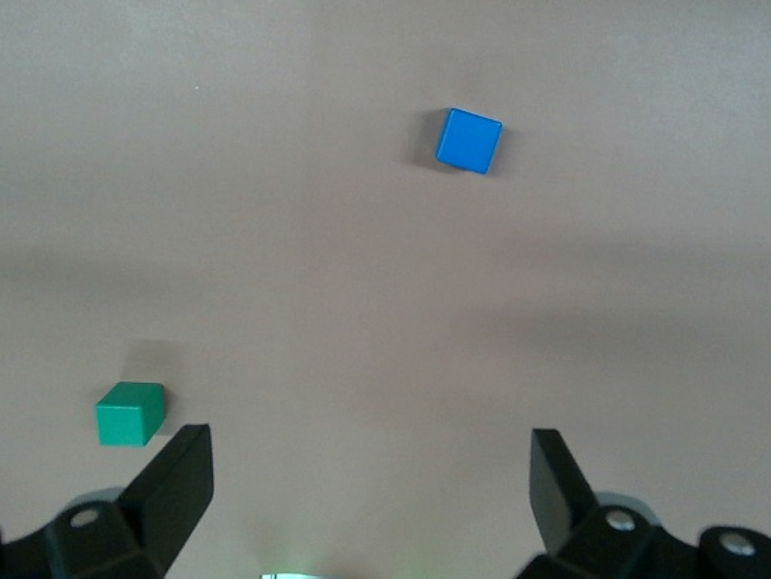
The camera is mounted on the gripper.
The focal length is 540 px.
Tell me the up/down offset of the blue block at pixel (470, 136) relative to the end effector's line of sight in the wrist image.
up by 119 millimeters

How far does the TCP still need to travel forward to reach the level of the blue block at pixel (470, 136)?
348 millimeters

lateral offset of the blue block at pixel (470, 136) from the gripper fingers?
right by 66 millimeters

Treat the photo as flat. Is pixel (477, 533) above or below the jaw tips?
below

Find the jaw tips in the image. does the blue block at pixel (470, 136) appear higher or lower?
higher

